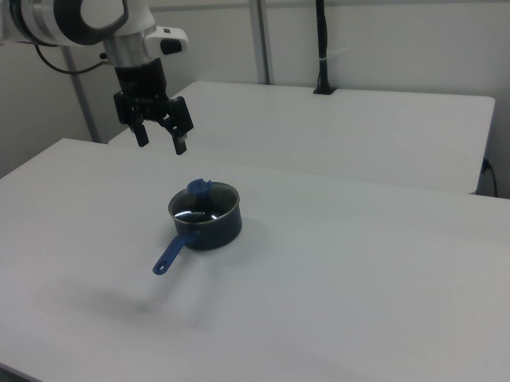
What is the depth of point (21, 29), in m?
0.68
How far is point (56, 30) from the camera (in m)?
0.64
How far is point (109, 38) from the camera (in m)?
0.73
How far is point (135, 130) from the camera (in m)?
0.88
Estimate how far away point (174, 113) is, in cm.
79.1
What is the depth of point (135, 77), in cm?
76.5
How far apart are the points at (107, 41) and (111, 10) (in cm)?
8.2
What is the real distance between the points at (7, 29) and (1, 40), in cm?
1.8
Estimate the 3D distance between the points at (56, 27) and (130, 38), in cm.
11.8
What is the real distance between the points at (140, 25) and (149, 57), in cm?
5.0
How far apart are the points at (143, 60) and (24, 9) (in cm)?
17.4
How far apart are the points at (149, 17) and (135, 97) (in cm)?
12.7
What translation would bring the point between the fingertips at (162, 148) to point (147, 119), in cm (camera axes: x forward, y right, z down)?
-3.8, -2.0, -4.6
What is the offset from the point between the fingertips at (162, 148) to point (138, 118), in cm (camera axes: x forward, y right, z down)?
-3.0, -3.8, -5.0
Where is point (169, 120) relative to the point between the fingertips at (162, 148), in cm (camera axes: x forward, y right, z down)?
-5.9, 2.2, -4.2
